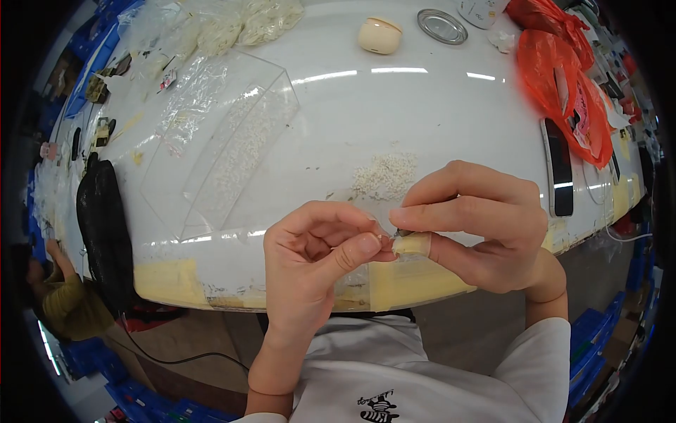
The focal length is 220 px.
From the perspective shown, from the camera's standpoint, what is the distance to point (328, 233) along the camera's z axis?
0.157 meters

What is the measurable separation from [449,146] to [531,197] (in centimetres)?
14.7

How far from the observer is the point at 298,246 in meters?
0.149

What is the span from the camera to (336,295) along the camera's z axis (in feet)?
0.708

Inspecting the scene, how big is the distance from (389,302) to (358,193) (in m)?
0.121

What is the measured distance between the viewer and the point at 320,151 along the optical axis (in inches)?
8.54

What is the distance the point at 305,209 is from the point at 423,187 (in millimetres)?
73

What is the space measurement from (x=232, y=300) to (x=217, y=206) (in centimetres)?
11.4

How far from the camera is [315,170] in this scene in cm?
21.7

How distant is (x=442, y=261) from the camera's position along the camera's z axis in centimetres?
11.2

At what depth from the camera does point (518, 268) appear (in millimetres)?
89

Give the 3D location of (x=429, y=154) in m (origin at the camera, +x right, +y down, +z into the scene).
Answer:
(0.097, -0.063, 0.212)

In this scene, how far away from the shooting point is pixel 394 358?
0.927ft

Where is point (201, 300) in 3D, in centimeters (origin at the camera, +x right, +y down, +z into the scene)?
(-18.0, 11.4, 22.2)

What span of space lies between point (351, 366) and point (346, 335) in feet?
0.240

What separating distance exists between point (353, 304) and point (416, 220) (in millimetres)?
148

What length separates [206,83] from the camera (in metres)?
0.207

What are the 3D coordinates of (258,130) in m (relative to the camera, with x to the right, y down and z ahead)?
(-0.089, -0.090, 0.214)
